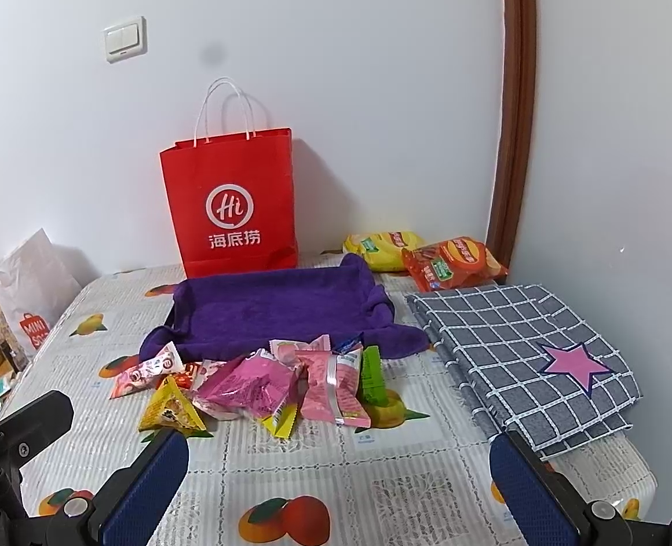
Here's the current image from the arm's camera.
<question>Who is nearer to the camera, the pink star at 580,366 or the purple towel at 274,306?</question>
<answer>The pink star</answer>
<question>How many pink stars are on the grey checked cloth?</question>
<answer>There is one pink star on the grey checked cloth.</answer>
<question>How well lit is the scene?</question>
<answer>Evenly and fairly brightly lit</answer>
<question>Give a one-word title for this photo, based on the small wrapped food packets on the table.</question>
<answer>Snacks</answer>
